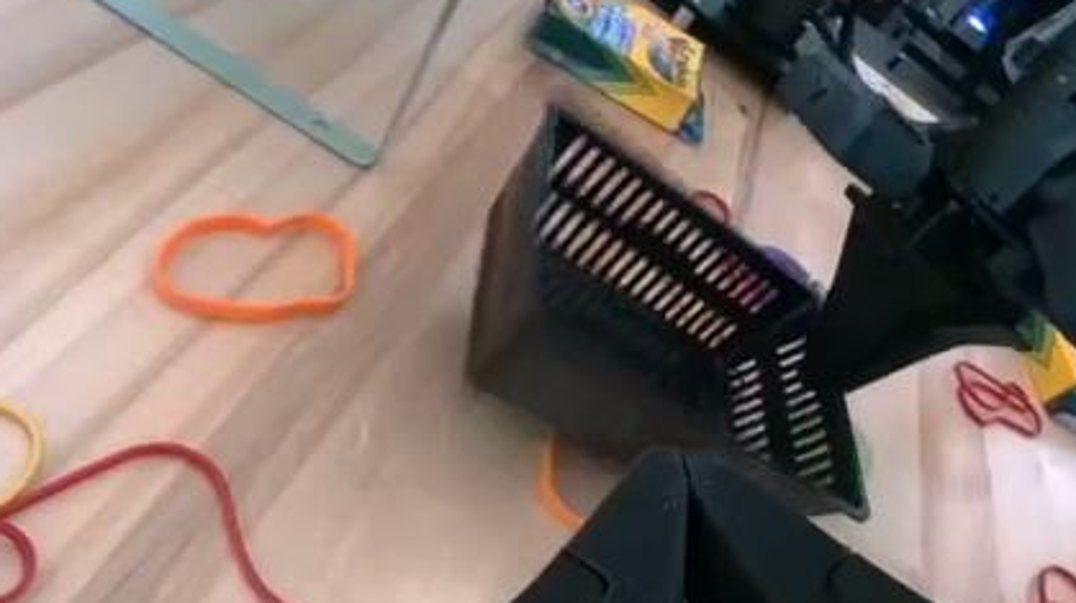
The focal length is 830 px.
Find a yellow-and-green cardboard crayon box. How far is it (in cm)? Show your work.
Location: (604, 34)
Opposite edges: (545, 1), (701, 94)
Size in the image = √((701 - 545)² + (94 - 1)²) = 182 px
Real size ≈ 10.2 cm
Distance = focal length × real size / size in the image = 830 × 10.2 / 182 = 46.5 cm
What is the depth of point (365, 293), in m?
0.297
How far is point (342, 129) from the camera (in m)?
0.342
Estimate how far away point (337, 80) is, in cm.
36.0
